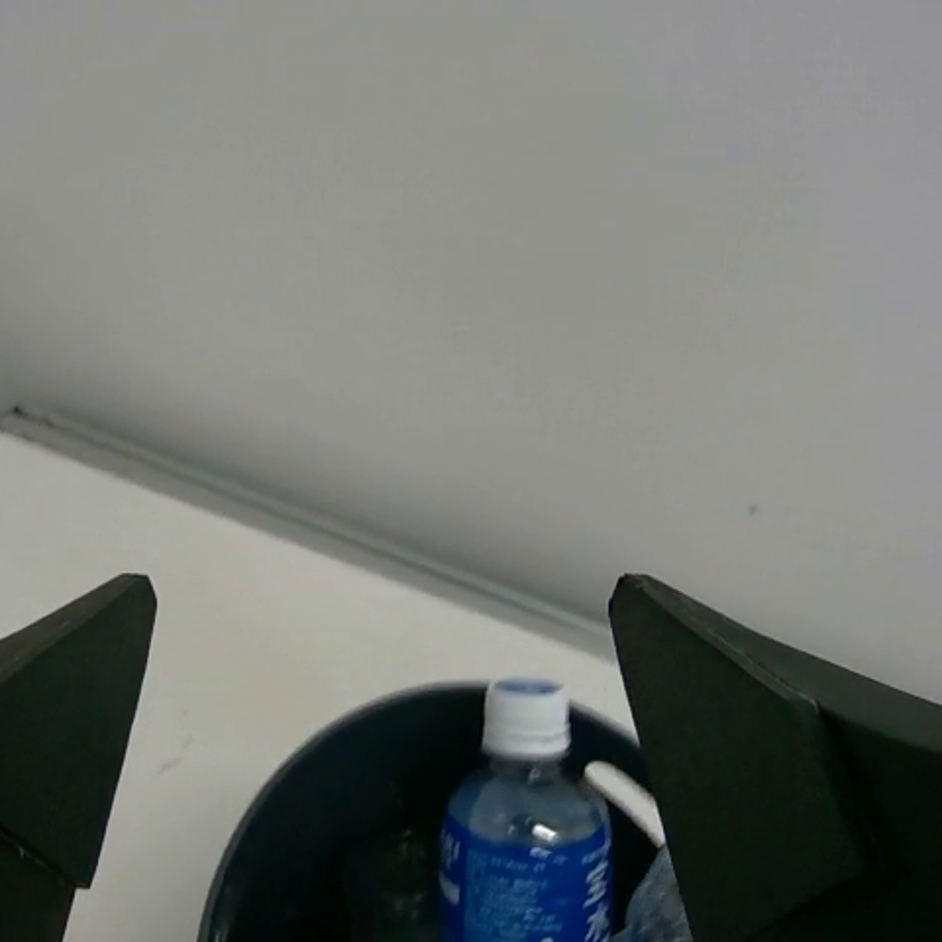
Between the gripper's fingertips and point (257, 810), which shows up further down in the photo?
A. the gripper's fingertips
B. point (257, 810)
B
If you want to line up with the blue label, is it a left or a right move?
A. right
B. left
A
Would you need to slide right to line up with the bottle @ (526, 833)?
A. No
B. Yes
B
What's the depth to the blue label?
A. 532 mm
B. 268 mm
B
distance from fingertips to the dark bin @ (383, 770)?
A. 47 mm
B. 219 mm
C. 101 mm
B
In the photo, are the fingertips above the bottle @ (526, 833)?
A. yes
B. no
A
